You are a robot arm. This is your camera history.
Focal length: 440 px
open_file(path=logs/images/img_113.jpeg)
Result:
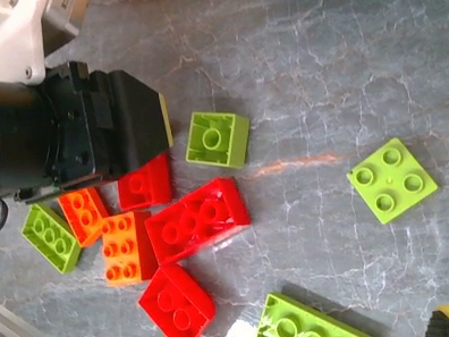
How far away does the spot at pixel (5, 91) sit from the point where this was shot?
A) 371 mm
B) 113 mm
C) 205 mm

C

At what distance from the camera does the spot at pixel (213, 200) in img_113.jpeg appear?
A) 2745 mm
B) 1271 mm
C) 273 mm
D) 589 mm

C

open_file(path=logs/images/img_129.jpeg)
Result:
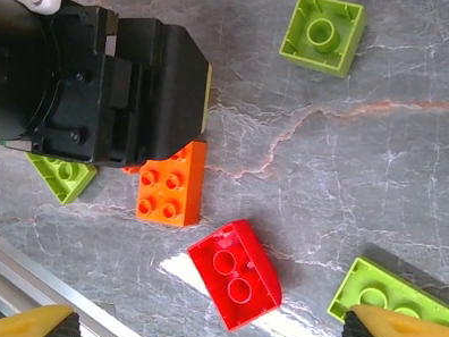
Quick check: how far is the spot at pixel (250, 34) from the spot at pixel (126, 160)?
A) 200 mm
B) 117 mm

B

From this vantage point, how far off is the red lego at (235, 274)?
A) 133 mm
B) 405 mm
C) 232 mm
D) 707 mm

C

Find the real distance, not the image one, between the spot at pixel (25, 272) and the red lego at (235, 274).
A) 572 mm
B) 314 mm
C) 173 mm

C

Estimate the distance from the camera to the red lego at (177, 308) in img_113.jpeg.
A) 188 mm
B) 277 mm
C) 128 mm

B

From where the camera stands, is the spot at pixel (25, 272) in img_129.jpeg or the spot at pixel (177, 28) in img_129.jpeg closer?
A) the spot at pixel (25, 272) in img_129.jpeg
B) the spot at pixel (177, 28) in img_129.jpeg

B

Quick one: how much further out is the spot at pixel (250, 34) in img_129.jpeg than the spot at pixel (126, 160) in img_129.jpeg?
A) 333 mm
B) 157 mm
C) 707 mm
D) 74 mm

D

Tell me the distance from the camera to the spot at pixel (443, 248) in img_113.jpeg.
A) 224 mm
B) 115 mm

A

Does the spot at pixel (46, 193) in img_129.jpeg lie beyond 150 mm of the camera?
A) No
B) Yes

B

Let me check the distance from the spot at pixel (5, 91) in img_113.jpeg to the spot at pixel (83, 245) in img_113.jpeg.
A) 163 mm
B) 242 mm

A

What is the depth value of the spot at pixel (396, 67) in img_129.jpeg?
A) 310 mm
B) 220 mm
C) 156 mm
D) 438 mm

B

